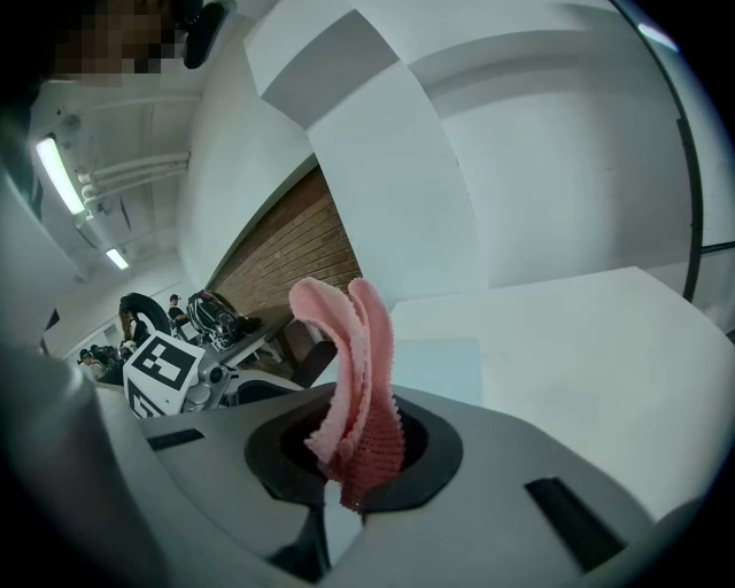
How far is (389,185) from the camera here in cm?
45.5

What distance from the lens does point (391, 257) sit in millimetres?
562

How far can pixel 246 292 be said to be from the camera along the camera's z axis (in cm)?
176.9

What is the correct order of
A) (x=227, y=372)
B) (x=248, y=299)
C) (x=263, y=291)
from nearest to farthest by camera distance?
1. (x=227, y=372)
2. (x=263, y=291)
3. (x=248, y=299)

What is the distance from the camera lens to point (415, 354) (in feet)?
0.871

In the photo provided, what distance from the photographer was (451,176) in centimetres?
36.7

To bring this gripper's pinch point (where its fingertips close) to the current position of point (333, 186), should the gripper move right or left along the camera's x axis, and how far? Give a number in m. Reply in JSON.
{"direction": "left", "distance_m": 0.111}

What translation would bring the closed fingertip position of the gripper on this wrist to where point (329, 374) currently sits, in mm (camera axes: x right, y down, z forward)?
(-59, 84, 170)

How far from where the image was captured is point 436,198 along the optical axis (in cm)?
41.1

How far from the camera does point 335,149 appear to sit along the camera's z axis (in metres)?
0.470

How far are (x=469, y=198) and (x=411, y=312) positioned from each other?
35.1 centimetres

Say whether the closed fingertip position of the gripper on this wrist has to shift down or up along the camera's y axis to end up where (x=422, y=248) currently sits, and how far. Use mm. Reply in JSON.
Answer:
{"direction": "up", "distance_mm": 192}

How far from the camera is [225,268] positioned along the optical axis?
181.7cm

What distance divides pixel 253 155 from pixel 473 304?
4.089 ft

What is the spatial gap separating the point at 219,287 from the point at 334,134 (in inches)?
116.54

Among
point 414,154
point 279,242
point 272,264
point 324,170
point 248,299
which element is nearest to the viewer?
point 414,154

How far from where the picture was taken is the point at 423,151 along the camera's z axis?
0.368 meters

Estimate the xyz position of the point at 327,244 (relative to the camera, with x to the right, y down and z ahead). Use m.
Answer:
(-0.217, -0.278, 0.913)

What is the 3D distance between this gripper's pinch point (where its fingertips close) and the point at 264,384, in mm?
161

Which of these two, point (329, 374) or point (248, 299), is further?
point (248, 299)

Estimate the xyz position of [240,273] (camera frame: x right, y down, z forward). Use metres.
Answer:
(-1.390, -0.230, 1.644)

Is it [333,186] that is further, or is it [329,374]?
[333,186]

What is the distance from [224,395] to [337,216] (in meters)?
0.831

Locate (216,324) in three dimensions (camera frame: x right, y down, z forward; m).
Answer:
(-1.010, 0.198, 0.934)

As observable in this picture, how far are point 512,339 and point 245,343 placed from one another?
116.4cm

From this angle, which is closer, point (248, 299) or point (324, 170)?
point (324, 170)

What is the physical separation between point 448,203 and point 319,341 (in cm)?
111.7
